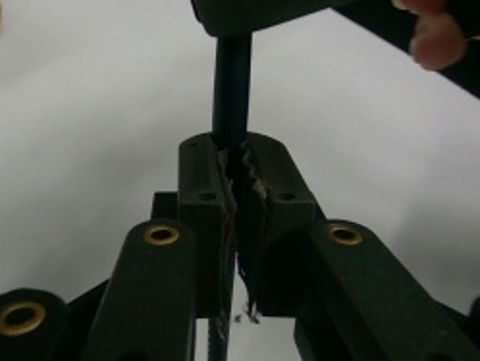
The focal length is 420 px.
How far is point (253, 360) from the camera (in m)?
0.185
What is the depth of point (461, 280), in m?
0.258
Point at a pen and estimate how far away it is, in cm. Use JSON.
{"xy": [234, 87], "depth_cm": 8.2}
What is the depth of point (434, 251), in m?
0.268
